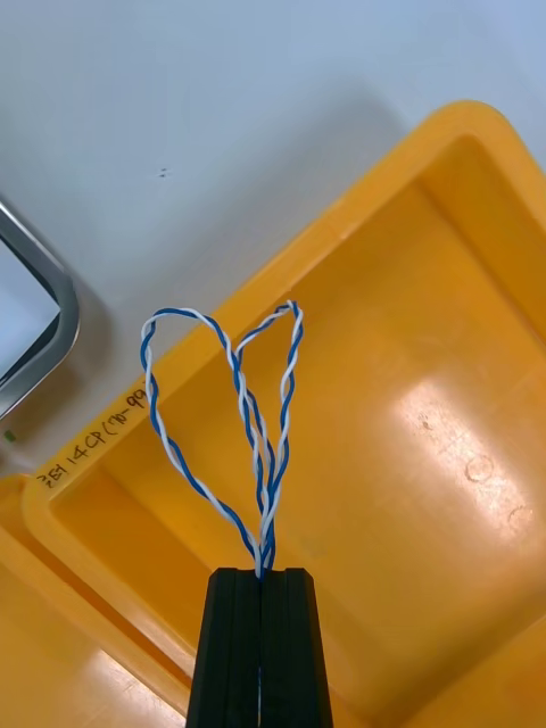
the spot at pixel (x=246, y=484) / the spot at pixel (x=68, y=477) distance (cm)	12
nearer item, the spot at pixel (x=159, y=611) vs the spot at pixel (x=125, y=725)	spot at pixel (x=159, y=611)
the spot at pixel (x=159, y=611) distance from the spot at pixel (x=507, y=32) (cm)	38
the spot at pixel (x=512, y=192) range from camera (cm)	22
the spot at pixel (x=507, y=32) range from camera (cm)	26
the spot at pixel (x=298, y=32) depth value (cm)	25
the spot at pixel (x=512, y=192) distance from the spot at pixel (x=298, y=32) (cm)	15
